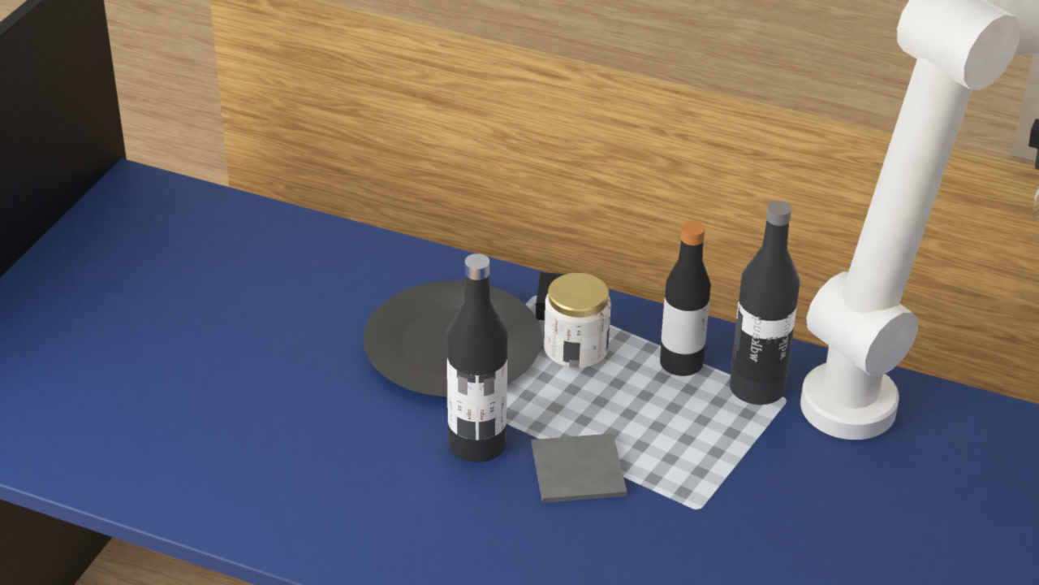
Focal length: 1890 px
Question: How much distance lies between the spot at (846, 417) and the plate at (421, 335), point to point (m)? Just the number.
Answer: 0.60

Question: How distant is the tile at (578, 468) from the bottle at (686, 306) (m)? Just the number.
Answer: 0.26

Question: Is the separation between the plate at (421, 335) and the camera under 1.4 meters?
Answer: Nope

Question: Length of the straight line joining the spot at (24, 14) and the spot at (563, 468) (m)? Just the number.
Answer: 0.98

